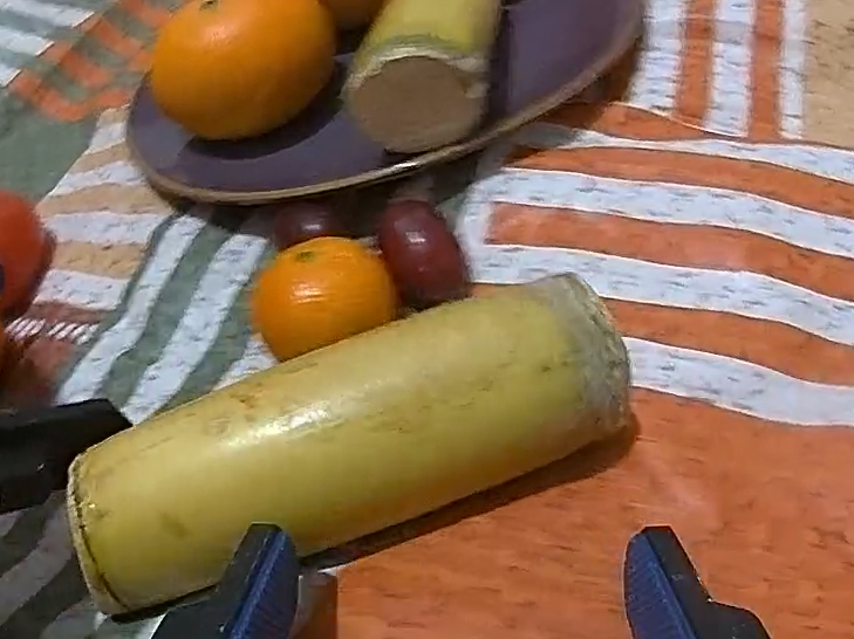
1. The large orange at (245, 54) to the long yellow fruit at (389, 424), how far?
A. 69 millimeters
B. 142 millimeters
B.
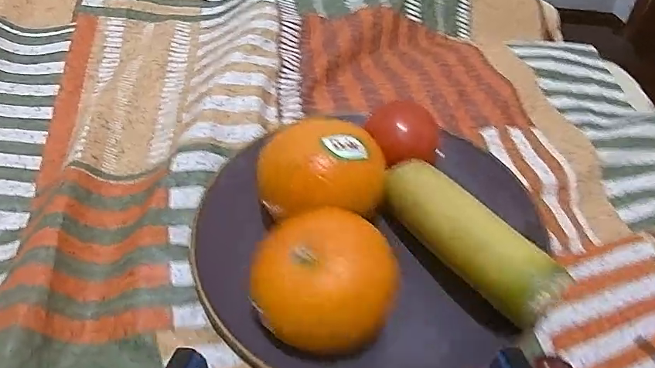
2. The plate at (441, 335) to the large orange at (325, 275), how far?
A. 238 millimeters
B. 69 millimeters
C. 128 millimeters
B.
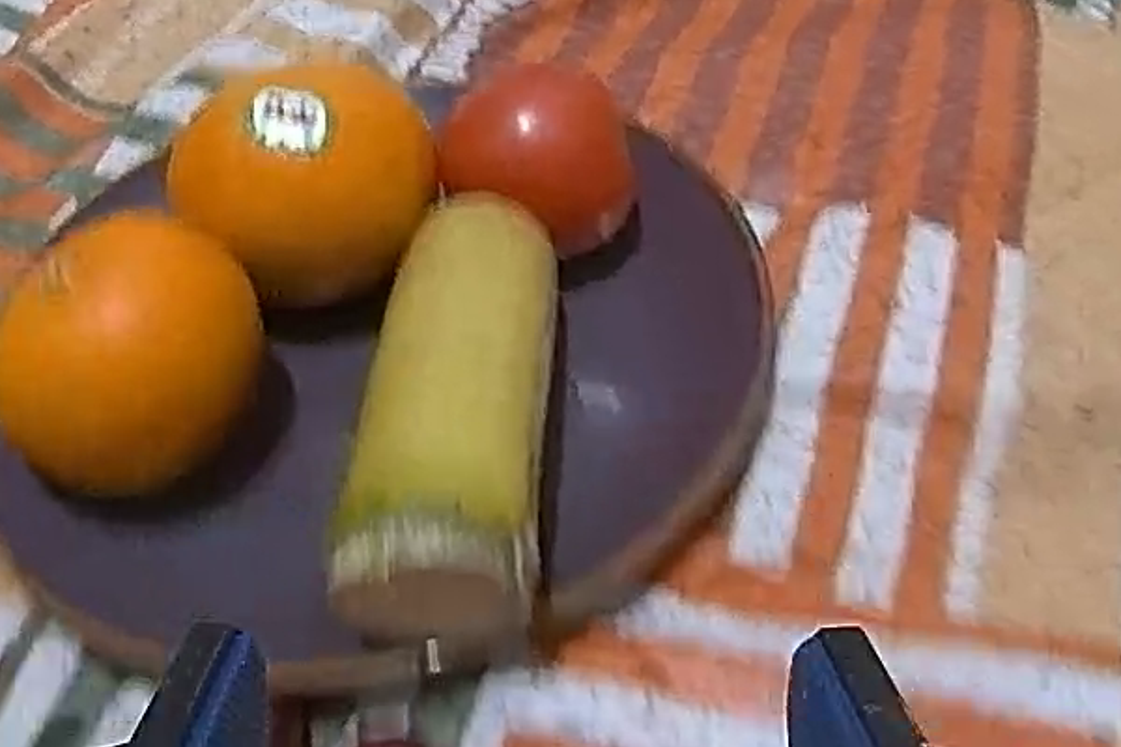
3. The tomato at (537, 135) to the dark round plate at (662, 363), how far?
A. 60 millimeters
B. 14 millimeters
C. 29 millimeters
A.
